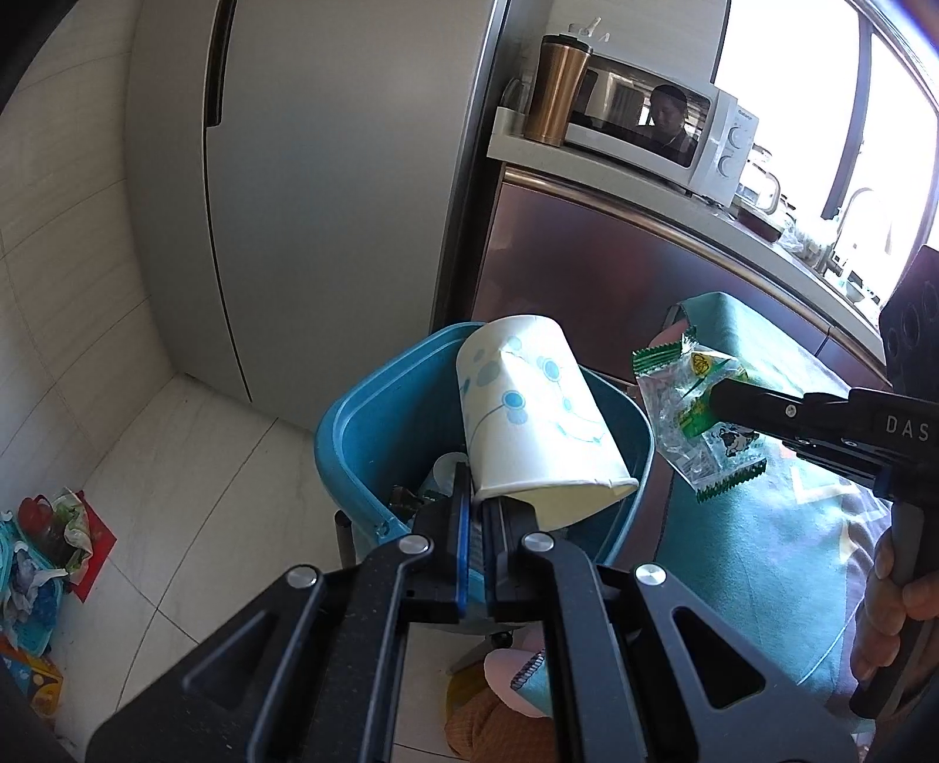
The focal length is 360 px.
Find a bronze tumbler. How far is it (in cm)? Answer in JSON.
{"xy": [558, 88], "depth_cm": 42.4}
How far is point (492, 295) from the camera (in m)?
0.65
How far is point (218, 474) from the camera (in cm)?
79.5
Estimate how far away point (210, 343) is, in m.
0.80
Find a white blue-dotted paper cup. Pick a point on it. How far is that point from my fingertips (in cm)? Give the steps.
Where the fingertips would meet: at (471, 474), depth: about 13.1 cm
White blue-dotted paper cup: at (531, 420), depth: about 11.9 cm
Ahead = object depth - fingertip depth = 11.9 - 13.1 = -1.2 cm
Right of the fingertips: about 2.0 cm
Down from the fingertips: about -2.1 cm
Straight-line distance = sqrt(ahead^2 + right^2 + down^2) = sqrt((-1.2)^2 + 2.0^2 + (-2.1)^2) = 3.1 cm
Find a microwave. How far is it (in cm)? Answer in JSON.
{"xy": [657, 129], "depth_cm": 51.1}
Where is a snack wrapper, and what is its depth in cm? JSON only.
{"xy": [693, 423], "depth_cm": 13.7}
